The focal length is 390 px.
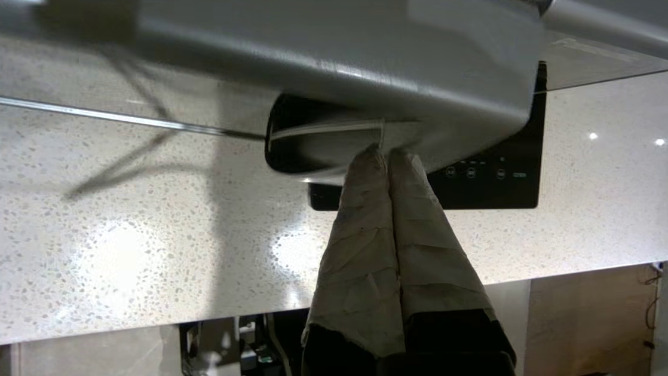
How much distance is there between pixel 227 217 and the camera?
360 mm

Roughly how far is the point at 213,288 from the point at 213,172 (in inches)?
4.19

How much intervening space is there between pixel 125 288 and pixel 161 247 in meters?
0.044

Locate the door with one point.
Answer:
(334, 54)

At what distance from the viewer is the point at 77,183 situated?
0.314 metres

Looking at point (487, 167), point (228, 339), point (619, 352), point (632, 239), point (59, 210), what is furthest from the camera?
point (619, 352)

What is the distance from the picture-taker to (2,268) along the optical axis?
0.302 meters

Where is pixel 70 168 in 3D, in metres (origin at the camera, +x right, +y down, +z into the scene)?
(-0.208, -0.016, 0.311)

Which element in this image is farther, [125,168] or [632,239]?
[632,239]

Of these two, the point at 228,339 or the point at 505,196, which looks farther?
the point at 228,339

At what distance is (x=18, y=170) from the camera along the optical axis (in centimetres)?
29.9

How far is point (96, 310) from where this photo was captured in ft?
1.074

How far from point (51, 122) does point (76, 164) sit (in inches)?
1.38

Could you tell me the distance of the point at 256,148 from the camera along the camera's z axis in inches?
14.32

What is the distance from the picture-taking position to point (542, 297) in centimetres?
162.3

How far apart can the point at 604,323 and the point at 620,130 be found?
1613mm

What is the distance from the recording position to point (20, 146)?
0.298 metres

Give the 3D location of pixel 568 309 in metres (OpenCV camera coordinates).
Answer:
(1.040, 0.541, 1.681)
